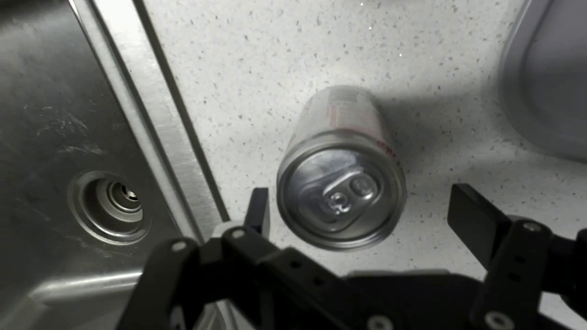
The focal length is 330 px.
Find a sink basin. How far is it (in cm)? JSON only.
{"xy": [41, 160], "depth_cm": 43.7}
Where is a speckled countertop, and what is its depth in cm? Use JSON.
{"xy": [238, 82], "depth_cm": 23.1}
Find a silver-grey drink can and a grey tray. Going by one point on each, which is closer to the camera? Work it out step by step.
Silver-grey drink can: pixel (341, 172), depth ≈ 13.6 cm
Grey tray: pixel (516, 96), depth ≈ 19.9 cm
Depths: 13.6 < 19.9
Closer to the camera: silver-grey drink can
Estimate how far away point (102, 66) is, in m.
0.24
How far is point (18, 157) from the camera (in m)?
0.44
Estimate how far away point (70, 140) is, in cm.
41.9
